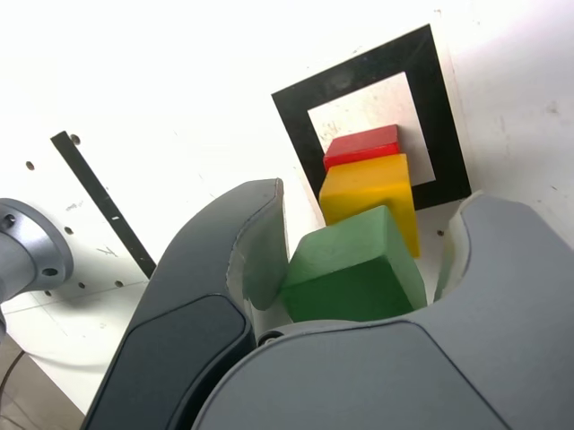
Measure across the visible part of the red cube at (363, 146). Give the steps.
Actual span ≈ 4.0 cm
Edges: (324, 155), (398, 138)
Span in pixels = sqrt((398 - 324)^2 + (155 - 138)^2) = 76 px
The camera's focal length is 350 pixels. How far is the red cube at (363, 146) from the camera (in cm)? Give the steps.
Depth = focal length * actual span / span in pixels = 350 * 4.0 / 76 = 18.4 cm
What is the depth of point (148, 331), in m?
0.069
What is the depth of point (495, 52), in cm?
18.4
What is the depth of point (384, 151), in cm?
18.2
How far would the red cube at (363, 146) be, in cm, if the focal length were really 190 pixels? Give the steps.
Depth = focal length * actual span / span in pixels = 190 * 4.0 / 76 = 10.0 cm
